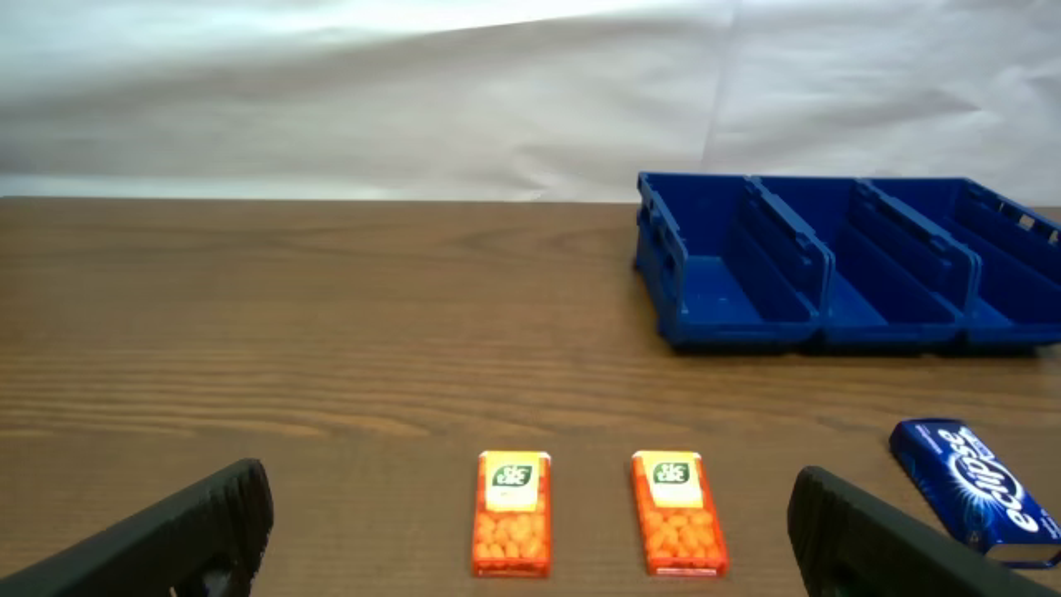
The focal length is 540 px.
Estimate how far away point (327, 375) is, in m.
0.362
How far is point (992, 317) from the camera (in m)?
0.425
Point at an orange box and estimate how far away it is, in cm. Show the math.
Pixel: (514, 511)
Opposite edges: (476, 514), (549, 514)
Apparent span = 549 - 476 = 73 px
Physical span ~ 3.6 cm
Distance from the camera = focal length * physical span / apparent span = 540 * 3.6 / 73 = 26.6 cm
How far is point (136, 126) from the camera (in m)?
0.557
